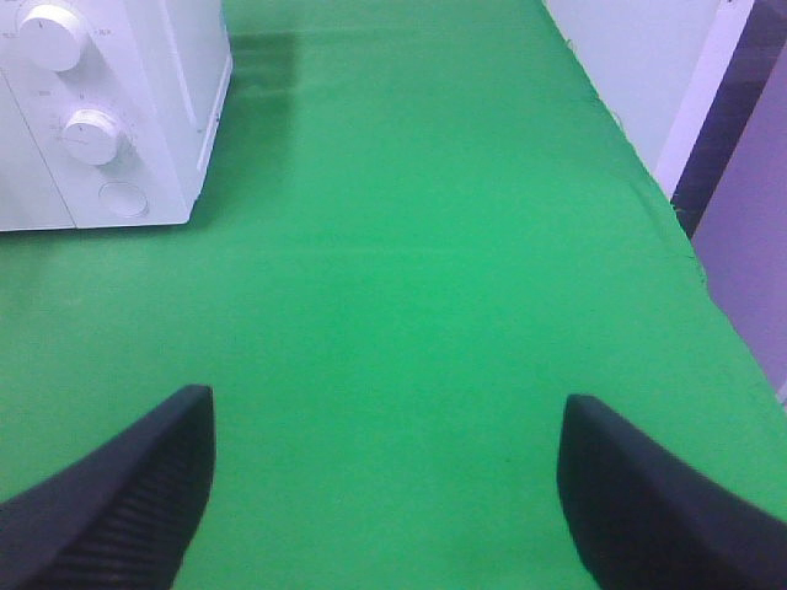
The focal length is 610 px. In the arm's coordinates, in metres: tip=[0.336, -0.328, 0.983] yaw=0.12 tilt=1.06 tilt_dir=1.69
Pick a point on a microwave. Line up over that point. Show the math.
Microwave: pixel (159, 98)
Spot straight below the gripper: below the picture
Error right in the picture ≈ -0.166 m
Error up in the picture ≈ 0.340 m
Picture right, in the arm's axes = (cos(yaw), sin(yaw)) = (cos(0.12), sin(0.12)) = (0.993, 0.120)
Picture up, in the arm's axes = (-sin(yaw), cos(yaw)) = (-0.120, 0.993)
Move = error right × picture right + error up × picture up = -0.166 × (0.993, 0.120) + 0.340 × (-0.120, 0.993) = (-0.206, 0.318) m
New position = tip + move = (0.336, -0.328) + (-0.206, 0.318) = (0.130, -0.010) m
Length of the move = √((-0.206)² + 0.318²) = 0.379 m
Already lined up (within 0.02 m)? 0.379 ≥ 0.02, so no
